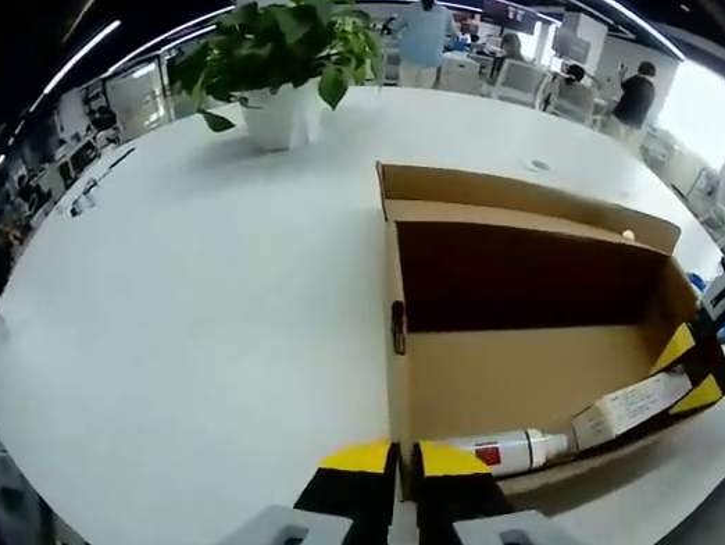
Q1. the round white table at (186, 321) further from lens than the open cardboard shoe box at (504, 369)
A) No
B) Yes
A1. B) Yes

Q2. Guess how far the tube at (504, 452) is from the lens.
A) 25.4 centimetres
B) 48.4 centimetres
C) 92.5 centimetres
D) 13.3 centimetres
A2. D) 13.3 centimetres

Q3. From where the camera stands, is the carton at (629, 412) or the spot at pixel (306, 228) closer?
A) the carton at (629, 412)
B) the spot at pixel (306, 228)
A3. A) the carton at (629, 412)

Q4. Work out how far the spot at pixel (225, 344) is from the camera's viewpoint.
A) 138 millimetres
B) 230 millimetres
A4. B) 230 millimetres

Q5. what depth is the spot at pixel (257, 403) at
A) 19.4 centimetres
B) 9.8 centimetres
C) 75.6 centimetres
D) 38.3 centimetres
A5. A) 19.4 centimetres

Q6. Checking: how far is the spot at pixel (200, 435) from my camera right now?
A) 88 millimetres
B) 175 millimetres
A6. B) 175 millimetres

